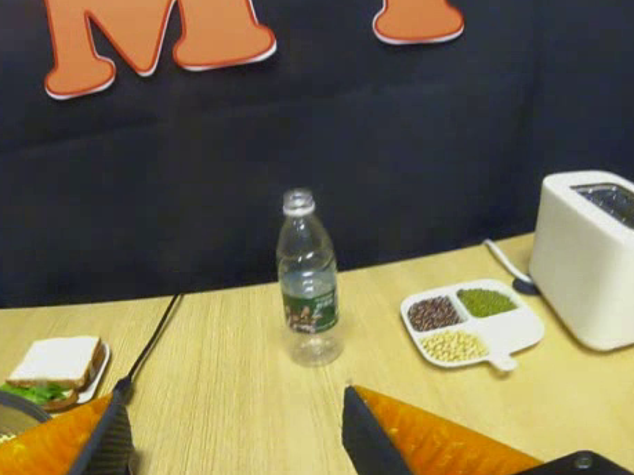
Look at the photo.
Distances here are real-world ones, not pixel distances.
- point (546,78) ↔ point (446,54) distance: 0.204 meters
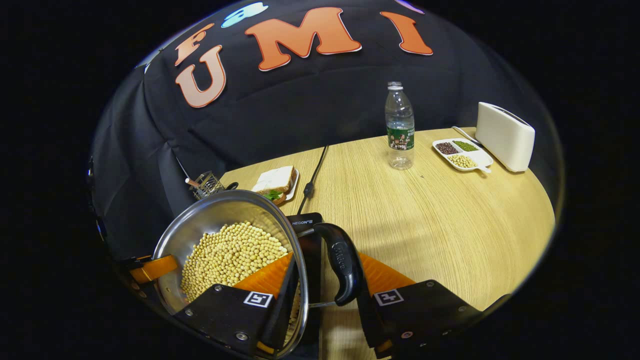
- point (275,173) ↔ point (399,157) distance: 0.302 meters
